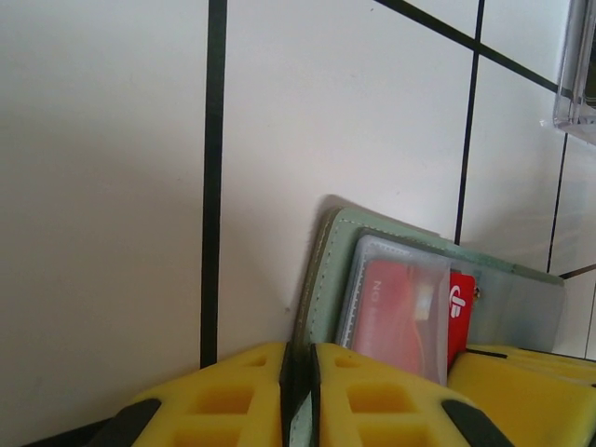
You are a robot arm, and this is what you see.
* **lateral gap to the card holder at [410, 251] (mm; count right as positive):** +33
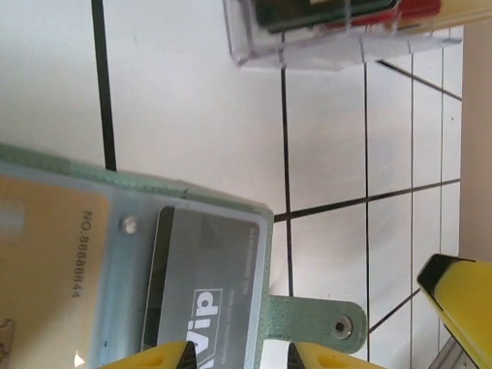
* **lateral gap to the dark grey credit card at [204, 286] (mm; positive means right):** -14
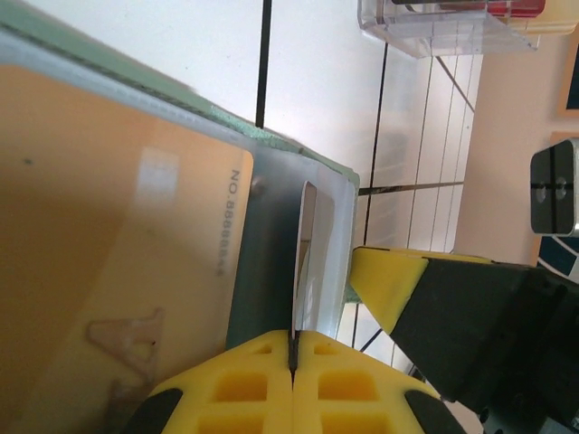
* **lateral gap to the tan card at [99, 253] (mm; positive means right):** -33
